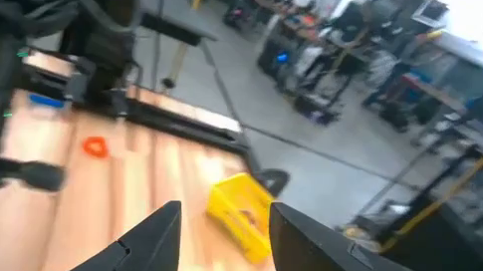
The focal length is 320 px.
- the yellow basket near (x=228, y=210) separation from fingertips: 43.2cm.
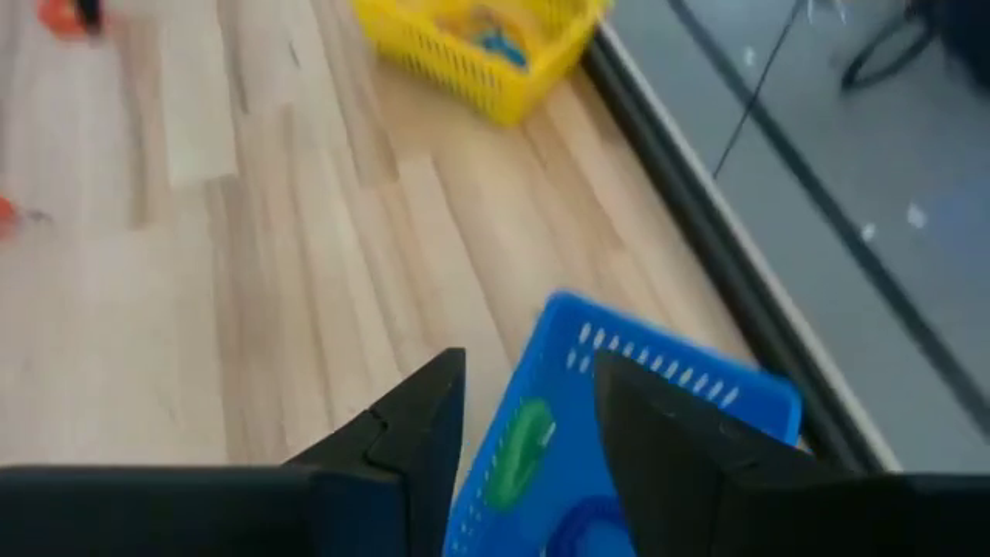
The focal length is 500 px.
- the yellow basket near (x=503, y=87) separation from fingertips: 24.2cm.
